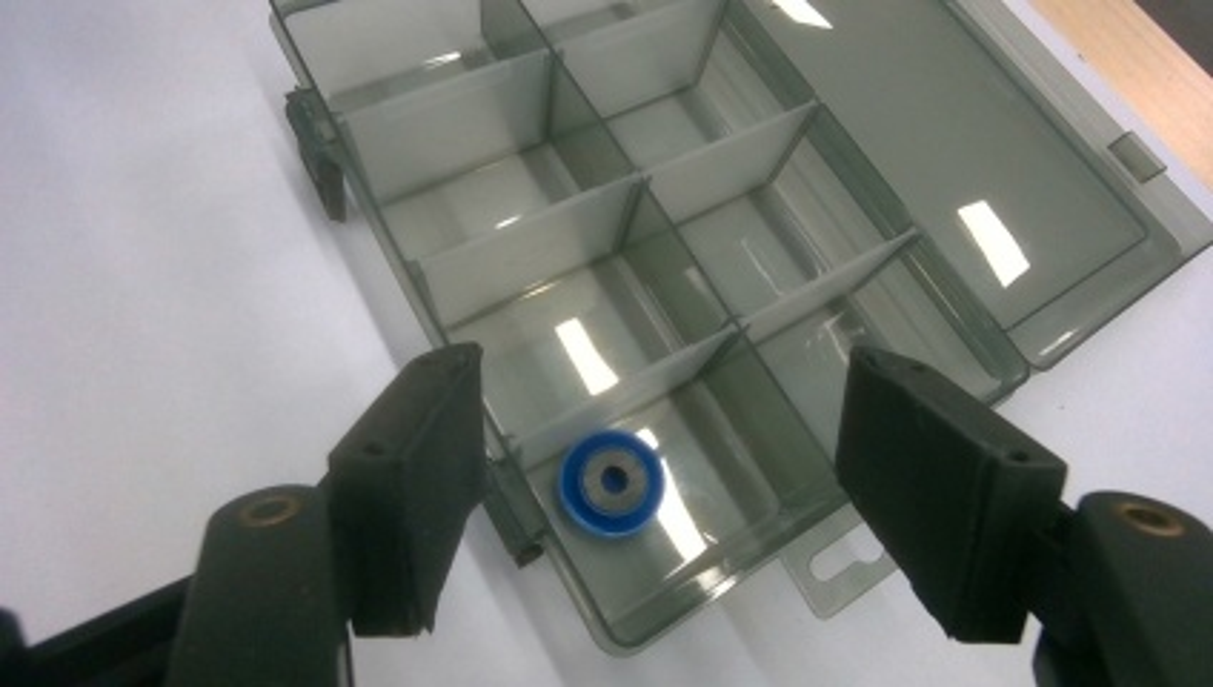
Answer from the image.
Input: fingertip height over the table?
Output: 8 cm
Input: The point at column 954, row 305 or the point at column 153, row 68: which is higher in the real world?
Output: The point at column 954, row 305
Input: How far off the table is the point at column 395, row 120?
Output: 3 cm
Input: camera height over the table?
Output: 18 cm
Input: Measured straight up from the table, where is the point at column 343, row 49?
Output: 2 cm
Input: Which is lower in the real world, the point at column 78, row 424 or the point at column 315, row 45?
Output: The point at column 78, row 424
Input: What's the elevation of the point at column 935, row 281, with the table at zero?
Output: 3 cm
